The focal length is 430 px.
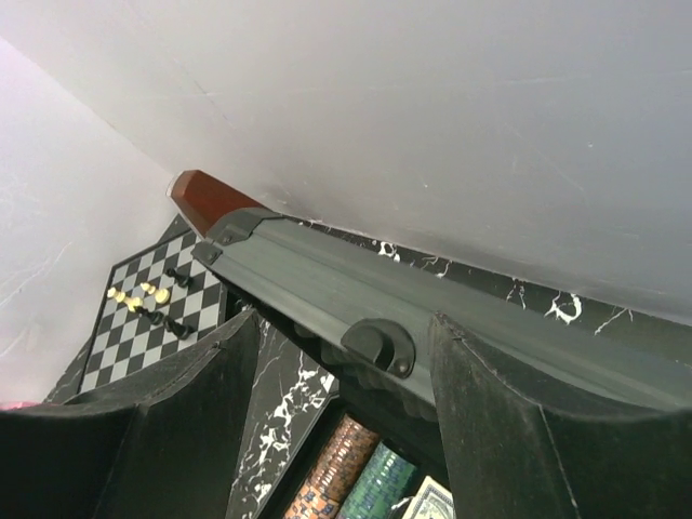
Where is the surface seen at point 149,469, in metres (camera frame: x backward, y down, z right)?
(-0.067, 0.033, -0.032)

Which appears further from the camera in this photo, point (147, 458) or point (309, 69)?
point (309, 69)

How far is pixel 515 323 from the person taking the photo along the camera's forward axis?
0.149 metres

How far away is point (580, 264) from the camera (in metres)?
0.360

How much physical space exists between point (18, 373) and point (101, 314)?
18.6 centimetres

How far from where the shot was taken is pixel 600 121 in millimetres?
234

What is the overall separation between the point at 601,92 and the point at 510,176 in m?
0.100

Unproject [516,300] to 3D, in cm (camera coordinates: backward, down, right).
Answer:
(-42.1, 3.6, 16.9)

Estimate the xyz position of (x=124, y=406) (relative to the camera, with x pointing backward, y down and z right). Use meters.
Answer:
(-0.065, 0.022, -0.034)

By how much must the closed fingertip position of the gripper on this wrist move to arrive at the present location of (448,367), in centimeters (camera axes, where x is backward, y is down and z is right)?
(3.1, 0.9, 3.0)

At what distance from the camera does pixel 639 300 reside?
36.0cm

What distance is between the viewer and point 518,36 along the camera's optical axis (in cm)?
21.6

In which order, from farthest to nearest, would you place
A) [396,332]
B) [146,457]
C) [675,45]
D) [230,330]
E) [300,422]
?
1. [300,422]
2. [675,45]
3. [396,332]
4. [230,330]
5. [146,457]

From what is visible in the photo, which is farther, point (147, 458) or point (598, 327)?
point (598, 327)

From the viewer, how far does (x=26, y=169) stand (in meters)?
0.700

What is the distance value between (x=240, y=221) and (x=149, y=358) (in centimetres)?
47.0

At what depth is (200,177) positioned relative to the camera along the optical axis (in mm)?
472

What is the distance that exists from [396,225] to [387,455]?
248mm

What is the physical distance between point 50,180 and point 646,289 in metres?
0.867

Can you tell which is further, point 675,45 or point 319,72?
point 319,72

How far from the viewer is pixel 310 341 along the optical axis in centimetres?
35.2

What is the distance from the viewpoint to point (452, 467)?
0.114 meters

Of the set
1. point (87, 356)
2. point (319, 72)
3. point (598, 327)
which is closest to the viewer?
point (319, 72)

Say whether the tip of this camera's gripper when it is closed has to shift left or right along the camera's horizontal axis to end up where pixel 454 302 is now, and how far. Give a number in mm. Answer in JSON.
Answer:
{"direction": "right", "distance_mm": 43}

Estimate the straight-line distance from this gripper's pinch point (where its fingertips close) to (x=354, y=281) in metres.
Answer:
0.042

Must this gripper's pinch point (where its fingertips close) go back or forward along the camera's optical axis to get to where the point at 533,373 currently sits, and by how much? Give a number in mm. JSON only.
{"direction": "back", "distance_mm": 60}

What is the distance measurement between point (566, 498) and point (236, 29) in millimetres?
375
